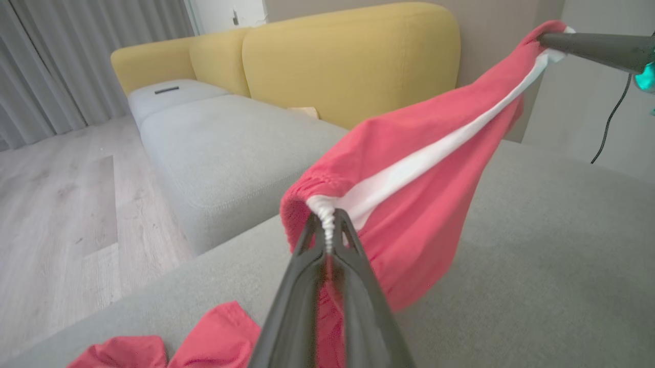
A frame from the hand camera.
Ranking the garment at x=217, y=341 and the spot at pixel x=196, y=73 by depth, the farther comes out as the spot at pixel x=196, y=73.
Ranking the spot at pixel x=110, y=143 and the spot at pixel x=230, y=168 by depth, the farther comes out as the spot at pixel x=110, y=143.
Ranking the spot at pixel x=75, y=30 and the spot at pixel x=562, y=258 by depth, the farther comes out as the spot at pixel x=75, y=30.
